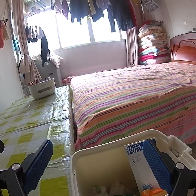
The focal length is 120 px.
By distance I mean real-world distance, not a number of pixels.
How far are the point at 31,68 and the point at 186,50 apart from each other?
8.991 feet

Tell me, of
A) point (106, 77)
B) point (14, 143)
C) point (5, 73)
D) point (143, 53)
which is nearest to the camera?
point (14, 143)

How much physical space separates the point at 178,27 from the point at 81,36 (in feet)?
7.26

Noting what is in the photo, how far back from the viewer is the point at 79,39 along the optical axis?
266.9 centimetres

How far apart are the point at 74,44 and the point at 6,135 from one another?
108.72 inches

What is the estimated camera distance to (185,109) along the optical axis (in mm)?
450

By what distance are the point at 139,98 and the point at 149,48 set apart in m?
2.46

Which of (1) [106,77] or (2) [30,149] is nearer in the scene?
(2) [30,149]

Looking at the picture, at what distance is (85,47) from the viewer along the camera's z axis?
8.945 feet

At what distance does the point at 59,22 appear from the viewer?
7.868 ft

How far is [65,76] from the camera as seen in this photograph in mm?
2759

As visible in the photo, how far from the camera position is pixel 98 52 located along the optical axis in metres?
2.83

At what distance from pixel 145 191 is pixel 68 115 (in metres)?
0.31

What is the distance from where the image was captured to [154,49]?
2.25 metres

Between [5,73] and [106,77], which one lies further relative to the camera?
[5,73]

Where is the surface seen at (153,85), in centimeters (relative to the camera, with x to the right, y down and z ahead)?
(25.4, -6.1, 51.4)

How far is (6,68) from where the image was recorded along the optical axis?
1170 millimetres

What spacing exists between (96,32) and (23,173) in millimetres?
3161

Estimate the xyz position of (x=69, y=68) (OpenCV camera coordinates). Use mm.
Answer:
(-650, -680, 2743)

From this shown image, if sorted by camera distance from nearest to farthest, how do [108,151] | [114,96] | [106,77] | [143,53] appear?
[108,151] → [114,96] → [106,77] → [143,53]

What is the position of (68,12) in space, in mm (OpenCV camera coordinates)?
(-609, -1851, 2106)

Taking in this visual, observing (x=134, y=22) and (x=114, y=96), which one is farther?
(x=134, y=22)

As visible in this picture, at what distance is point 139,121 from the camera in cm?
39.9
